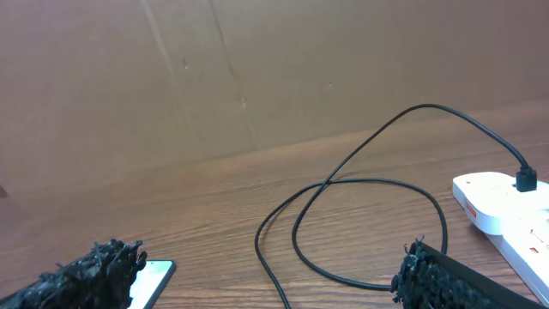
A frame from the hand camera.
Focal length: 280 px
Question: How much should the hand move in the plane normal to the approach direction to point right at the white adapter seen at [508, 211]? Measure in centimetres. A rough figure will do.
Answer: Right: 21 centimetres, down: 8 centimetres

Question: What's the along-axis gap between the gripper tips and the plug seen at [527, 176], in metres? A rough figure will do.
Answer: 0.15 metres

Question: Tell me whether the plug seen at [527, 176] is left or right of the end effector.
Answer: Right

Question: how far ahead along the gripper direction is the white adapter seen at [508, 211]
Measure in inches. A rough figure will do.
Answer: 5 inches

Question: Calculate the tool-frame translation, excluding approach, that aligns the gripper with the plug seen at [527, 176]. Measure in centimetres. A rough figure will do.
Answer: Right: 23 centimetres, down: 5 centimetres

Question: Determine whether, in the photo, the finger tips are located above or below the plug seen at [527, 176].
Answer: Below

